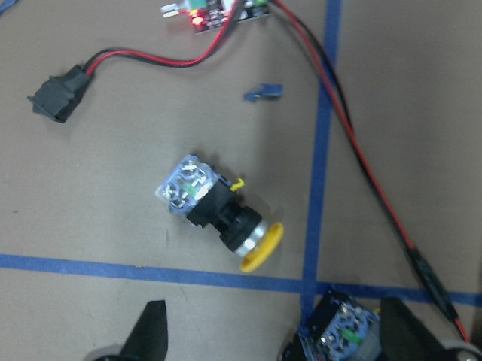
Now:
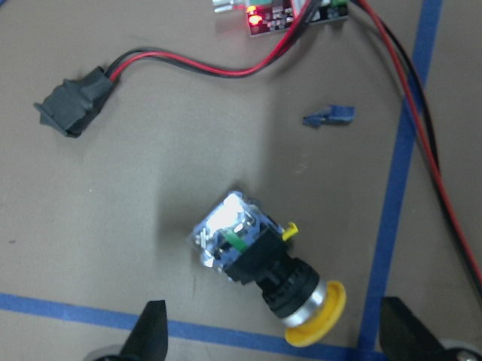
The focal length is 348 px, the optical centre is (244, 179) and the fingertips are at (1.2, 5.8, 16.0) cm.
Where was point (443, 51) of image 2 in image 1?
[347, 37]
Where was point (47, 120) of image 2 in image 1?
[38, 109]
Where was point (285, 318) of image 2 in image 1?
[236, 250]
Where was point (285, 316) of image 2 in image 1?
[236, 248]
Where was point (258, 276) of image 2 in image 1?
[213, 219]
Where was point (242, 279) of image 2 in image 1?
[201, 222]
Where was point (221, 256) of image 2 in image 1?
[183, 205]
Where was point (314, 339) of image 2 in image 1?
[258, 262]
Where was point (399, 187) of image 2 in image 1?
[324, 146]
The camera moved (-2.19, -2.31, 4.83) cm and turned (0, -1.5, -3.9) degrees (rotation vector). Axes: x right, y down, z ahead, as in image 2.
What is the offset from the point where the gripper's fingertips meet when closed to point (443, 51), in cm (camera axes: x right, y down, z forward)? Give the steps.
Same point in image 1: (347, 37)
Lens distortion: small
Corrected for the turn = (347, 37) rotated by (0, 1.5, 3.9) degrees = (367, 43)
Shift in x = 367 - 443 = -76 px
Pixels from centre = 367 - 244 = 123 px
Depth = (focal length * move right - pixels from centre * move ahead) / shift = (348 * (-2.19) - 123 * 4.83) / (-76) = (-762.12 - 594.09) / (-76) = -1356.21 / (-76) = 17.8 cm
Right of the camera = (x - centre x) * depth / focal length = (443 - 244) * 17.8 / 348 = 10.2 cm
Down from the camera = (y - centre y) * depth / focal length = (51 - 179) * 17.8 / 348 = -6.5 cm
From the fingertips = (right, down, depth) - fingertips = (10.2, -6.5, 17.8) - (1.2, 5.8, 16.0) = (9.0, -12.3, 1.8) cm
Between the fingers? no
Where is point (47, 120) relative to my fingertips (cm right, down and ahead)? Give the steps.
Same point in image 1: (38, 109)
Lens distortion: small
Corrected for the turn = (38, 109) rotated by (0, 1.5, 3.9) degrees = (55, 97)
Shift in y = 97 - 120 = -23 px
Pixels from centre = 97 - 179 = -82 px
Depth = (focal length * move down - pixels from centre * move ahead) / shift = (348 * (-2.31) - (-82) * 4.83) / (-23) = (-803.88 - (-396.06)) / (-23) = -407.82 / (-23) = 17.7 cm
Right of the camera = (x - centre x) * depth / focal length = (47 - 244) * 17.7 / 348 = -10.0 cm
Down from the camera = (y - centre y) * depth / focal length = (120 - 179) * 17.7 / 348 = -3.0 cm
From the fingertips = (right, down, depth) - fingertips = (-10.0, -3.0, 17.7) - (1.2, 5.8, 16.0) = (-11.2, -8.8, 1.7) cm
Between the fingers? no
